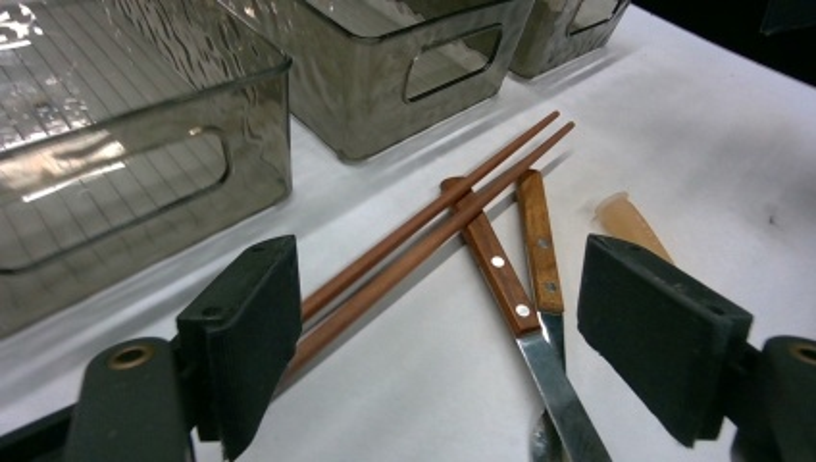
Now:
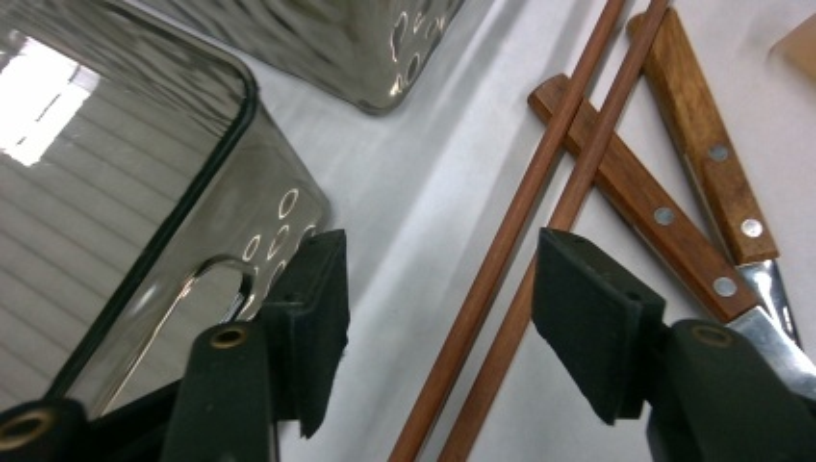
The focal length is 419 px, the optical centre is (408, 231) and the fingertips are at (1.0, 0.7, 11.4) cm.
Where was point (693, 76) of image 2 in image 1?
[541, 204]
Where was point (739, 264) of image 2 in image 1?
[539, 307]
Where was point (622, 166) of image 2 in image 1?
[482, 229]
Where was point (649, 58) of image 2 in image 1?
[519, 190]
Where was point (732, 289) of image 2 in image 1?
[526, 312]
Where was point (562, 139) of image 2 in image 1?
[450, 203]
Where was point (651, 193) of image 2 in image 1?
[494, 247]
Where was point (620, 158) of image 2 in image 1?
[482, 226]
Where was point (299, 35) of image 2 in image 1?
[320, 94]
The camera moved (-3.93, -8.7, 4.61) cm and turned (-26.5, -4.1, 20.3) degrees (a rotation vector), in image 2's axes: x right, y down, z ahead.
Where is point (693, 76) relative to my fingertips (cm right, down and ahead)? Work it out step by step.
Same point in image 1: (541, 204)
Lens distortion: small
Corrected for the turn = (541, 204) rotated by (26.5, 4.1, -20.3) degrees = (542, -78)
Parallax in y = -78 − 76 = -154 px
Pixels from centre = -78 − 231 = -309 px
Depth = (focal length × move down − pixels from centre × move ahead) / parallax = (419 × (-8.7) − (-309) × 4.61) / (-154) = (-3645.3 − (-1424.49)) / (-154) = -2220.81 / (-154) = 14.4 cm
Right of the camera = (x − centre x) × depth / focal length = (693 − 408) × 14.4 / 419 = 9.8 cm
Down from the camera = (y − centre y) × depth / focal length = (76 − 231) × 14.4 / 419 = -5.3 cm
Offset = (right, down, depth) − fingertips = (9.8, -5.3, 14.4) − (1.0, 0.7, 11.4) = (8.8, -6.0, 3.0) cm
Between the fingers? no
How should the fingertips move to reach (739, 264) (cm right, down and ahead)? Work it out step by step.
Same point in image 1: (539, 307)
Lens distortion: small
Corrected for the turn = (539, 307) rotated by (26.5, 4.1, -20.3) degrees = (564, 51)
Parallax in y = 51 − 264 = -213 px
Pixels from centre = 51 − 231 = -180 px
Depth = (focal length × move down − pixels from centre × move ahead) / parallax = (419 × (-8.7) − (-180) × 4.61) / (-213) = (-3645.3 − (-829.8)) / (-213) = -2815.5 / (-213) = 13.2 cm
Right of the camera ≈ 10.6 cm
Down from the camera ≈ 1.1 cm
Offset = (right, down, depth) − fingertips = (10.6, 1.1, 13.2) − (1.0, 0.7, 11.4) = (9.6, 0.4, 1.8) cm
Between the fingers? no
